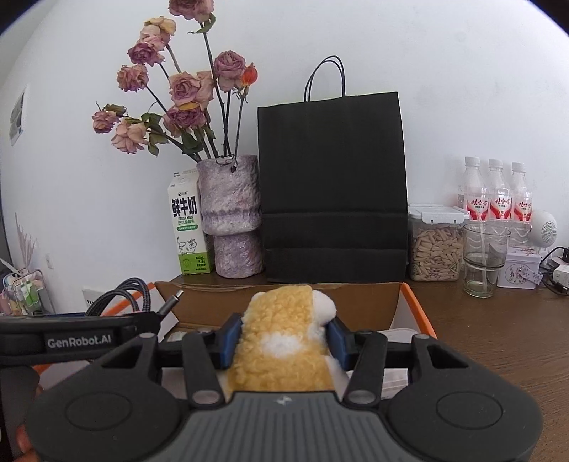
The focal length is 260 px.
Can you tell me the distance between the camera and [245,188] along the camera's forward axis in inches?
18.77

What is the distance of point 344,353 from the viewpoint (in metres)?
0.092

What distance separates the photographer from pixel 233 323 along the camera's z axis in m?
0.111

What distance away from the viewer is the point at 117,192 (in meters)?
0.711

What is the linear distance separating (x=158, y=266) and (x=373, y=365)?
784 millimetres

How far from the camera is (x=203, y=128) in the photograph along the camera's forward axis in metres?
0.410

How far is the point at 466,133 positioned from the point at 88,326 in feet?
2.054

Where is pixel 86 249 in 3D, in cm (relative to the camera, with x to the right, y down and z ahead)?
(-80.5, -3.2, 85.5)

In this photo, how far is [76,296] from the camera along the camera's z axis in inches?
39.54

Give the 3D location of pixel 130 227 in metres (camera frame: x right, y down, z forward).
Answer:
(-0.488, -0.094, 0.732)

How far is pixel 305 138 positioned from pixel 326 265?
0.224m

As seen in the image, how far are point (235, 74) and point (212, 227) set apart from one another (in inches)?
11.07

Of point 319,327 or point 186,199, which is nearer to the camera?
point 319,327

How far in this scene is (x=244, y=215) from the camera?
19.14 inches

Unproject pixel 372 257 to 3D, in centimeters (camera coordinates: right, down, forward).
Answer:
(14.6, 0.1, 43.0)

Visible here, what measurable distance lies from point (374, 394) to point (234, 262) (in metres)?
0.481

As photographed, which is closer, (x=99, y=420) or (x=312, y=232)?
(x=99, y=420)

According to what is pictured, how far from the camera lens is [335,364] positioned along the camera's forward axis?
0.095 m

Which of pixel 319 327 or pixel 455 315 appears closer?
pixel 319 327

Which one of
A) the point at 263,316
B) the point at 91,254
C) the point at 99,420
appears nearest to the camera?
the point at 99,420

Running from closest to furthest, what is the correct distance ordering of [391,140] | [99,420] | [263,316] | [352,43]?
[99,420] → [263,316] → [391,140] → [352,43]

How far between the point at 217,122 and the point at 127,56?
53.8 cm

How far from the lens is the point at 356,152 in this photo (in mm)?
391
